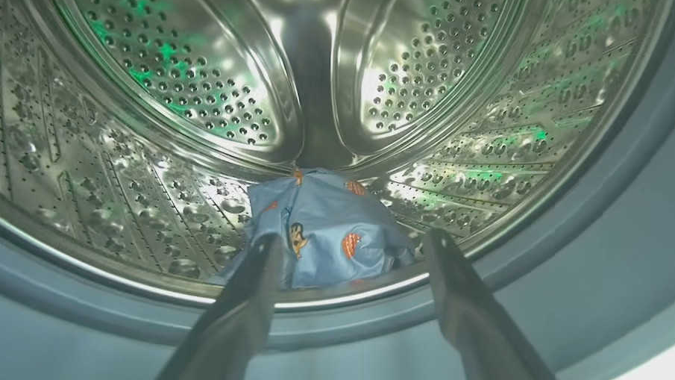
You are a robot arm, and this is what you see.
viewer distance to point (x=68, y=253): 0.176 metres
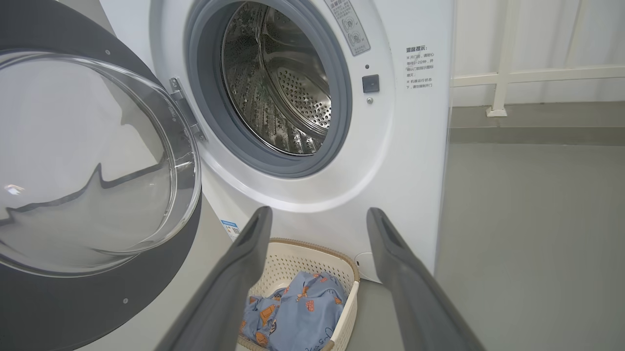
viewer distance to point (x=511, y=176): 0.737 metres
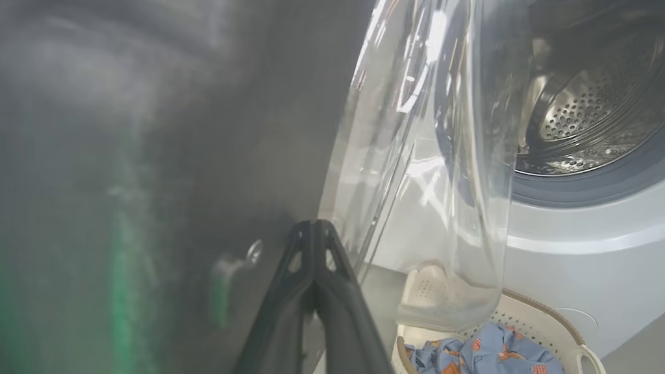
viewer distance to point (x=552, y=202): 0.491 metres
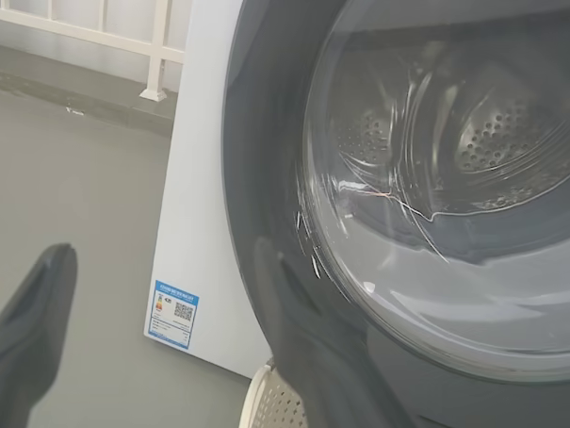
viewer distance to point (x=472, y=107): 0.491 metres
